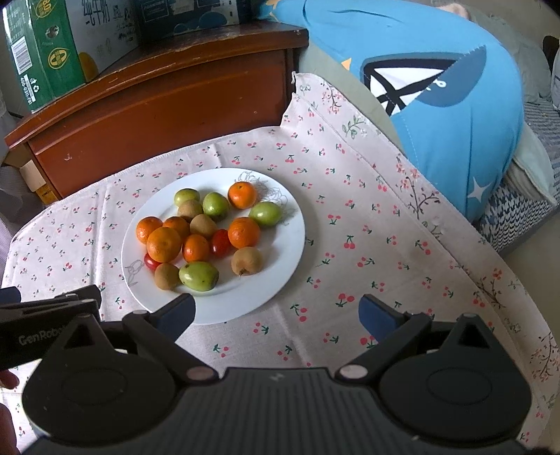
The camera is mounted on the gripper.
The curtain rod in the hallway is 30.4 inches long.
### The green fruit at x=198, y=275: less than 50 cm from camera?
yes

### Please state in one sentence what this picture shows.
The picture shows a white plate of small green, orange, red and brown round items on a patterned cloth, with black gripper parts in the foreground.

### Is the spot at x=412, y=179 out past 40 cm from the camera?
no

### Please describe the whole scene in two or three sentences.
A white plate holding an assortment of small, round, fruit-like items rests on a pale cloth with a small red and green print. Black gripper parts extend across the bottom of the view. Behind the cloth are a brown wooden piece with a green box on top and a bright blue fabric item with a cartoon-like design.

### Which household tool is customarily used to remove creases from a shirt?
A clothes iron

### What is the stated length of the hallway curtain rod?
30.4 inches

